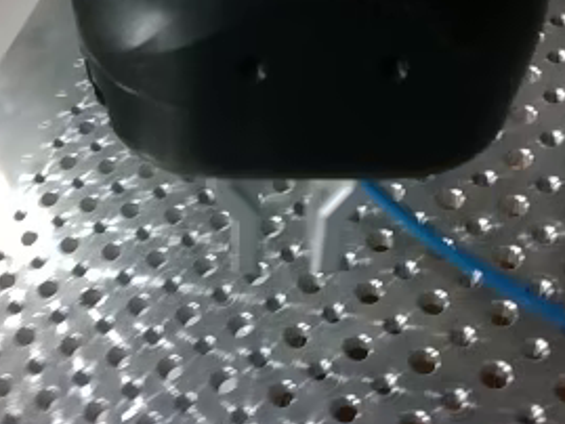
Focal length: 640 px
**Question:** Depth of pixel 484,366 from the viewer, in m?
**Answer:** 0.193 m.

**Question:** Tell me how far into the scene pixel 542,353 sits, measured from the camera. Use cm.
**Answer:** 19.2 cm.

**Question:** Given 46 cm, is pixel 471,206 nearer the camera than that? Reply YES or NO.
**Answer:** YES.

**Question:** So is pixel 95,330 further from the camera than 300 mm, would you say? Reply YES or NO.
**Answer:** NO.

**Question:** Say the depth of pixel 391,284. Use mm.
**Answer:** 212 mm.

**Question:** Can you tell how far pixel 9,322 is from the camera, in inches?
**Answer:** 9.3 in.

